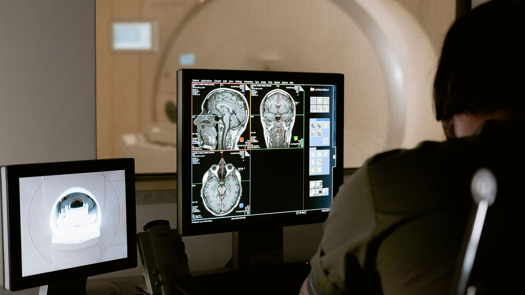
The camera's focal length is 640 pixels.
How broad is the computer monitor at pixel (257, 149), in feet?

1.5ft.

